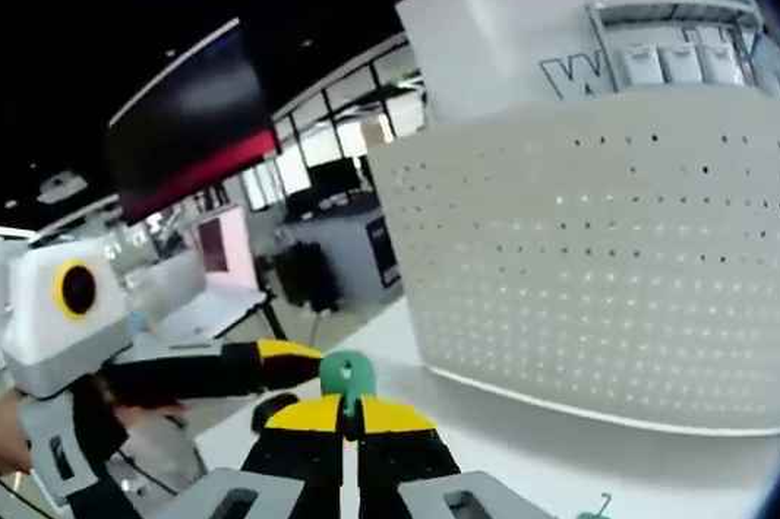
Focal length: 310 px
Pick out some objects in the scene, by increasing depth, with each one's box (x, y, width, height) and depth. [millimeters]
black television: [107, 20, 170, 202]; 605 mm
black television: [285, 187, 37, 34]; 2997 mm
black television: [307, 158, 53, 41]; 3065 mm

